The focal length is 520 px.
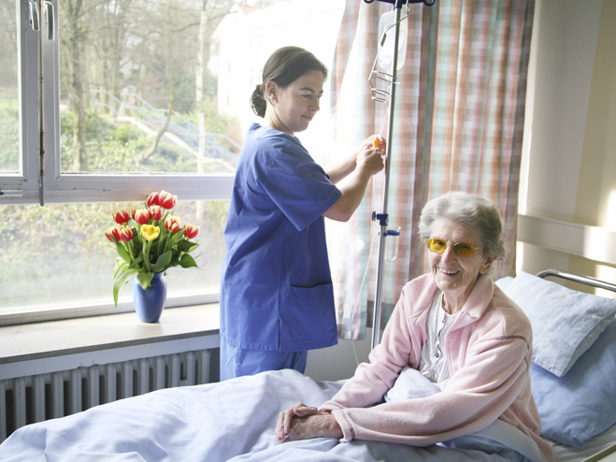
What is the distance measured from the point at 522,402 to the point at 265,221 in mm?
939

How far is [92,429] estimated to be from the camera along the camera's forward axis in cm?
132

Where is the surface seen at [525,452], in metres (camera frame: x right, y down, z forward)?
(0.56, 0.57, 1.33)

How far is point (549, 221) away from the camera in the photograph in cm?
249

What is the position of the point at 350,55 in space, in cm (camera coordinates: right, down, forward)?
(19, -77, 230)

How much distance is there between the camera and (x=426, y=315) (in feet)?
5.24

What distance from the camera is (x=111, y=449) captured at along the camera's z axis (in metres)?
1.23

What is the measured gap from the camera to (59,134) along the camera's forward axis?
7.08ft

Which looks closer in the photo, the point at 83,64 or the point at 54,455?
the point at 54,455

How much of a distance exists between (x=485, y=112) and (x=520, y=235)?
659 millimetres

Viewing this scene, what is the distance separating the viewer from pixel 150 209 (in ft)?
6.98

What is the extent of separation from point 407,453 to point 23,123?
1.86 m

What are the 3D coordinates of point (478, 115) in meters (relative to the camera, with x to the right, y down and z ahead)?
(0.81, -0.55, 2.49)

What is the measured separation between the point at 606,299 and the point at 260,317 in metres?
1.16

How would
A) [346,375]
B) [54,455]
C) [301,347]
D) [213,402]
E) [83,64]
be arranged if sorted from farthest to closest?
1. [346,375]
2. [83,64]
3. [301,347]
4. [213,402]
5. [54,455]

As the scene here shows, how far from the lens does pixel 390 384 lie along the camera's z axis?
5.27 ft

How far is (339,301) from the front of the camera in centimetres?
236

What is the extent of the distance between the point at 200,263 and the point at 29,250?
75 centimetres

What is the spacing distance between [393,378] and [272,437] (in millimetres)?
426

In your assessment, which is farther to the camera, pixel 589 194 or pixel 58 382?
pixel 589 194

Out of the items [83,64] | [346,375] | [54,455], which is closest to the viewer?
[54,455]

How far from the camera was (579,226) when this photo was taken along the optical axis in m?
2.31

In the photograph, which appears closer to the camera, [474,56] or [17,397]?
[17,397]
